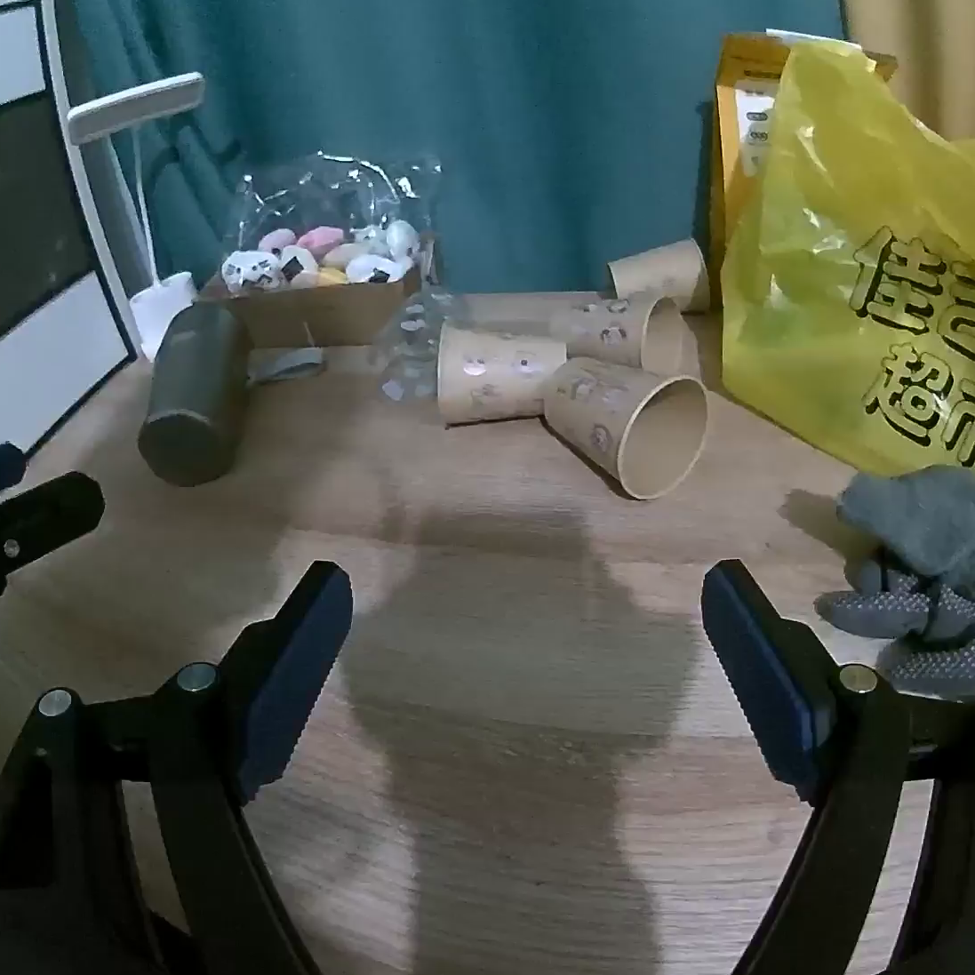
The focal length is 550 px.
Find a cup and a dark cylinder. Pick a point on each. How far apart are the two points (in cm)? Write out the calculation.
Cup: pixel (620, 440), depth ≈ 27.7 cm
Dark cylinder: pixel (190, 432), depth ≈ 32.8 cm
Offset across the image ≈ 27.9 cm
Depth offset = 32.8 − 27.7 = 5.1 cm
Total distance = √(offset across the image² + depth offset²) = √(27.9² + 5.1²) = 28.4 cm
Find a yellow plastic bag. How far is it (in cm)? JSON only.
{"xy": [926, 299], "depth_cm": 25.8}
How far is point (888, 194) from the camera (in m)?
0.25
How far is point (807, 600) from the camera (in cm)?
23.3
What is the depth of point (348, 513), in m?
0.32
